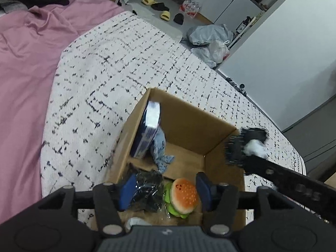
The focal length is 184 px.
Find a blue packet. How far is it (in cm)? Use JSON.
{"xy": [148, 130], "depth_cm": 22.2}
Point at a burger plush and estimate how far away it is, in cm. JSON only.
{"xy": [183, 196], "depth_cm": 23.2}
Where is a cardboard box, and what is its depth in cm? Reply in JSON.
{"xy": [193, 126], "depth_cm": 27.6}
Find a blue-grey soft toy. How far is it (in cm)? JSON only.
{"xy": [161, 147], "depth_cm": 25.9}
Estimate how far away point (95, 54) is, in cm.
33.8
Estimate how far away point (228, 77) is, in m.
1.331
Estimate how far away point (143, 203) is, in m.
0.212
